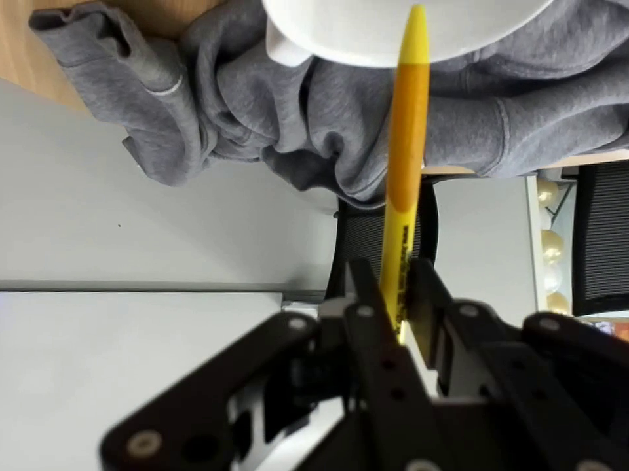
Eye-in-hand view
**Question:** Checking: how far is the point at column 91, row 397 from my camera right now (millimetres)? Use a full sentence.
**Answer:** The point at column 91, row 397 sits 1261 millimetres from the camera.

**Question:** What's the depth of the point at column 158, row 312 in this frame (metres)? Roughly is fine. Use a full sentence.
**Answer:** Relative to the camera, the point at column 158, row 312 sits at a depth of 1.35 metres.

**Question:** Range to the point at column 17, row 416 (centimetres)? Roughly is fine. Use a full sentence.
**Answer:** The estimated depth of the point at column 17, row 416 from the camera is 118 centimetres.

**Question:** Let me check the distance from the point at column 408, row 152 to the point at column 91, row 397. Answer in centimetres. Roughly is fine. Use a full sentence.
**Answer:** A string stretched from the point at column 408, row 152 to the point at column 91, row 397 would measure 136 centimetres.

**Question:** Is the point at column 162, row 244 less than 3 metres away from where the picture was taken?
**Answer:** yes

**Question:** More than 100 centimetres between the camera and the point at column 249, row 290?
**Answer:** yes

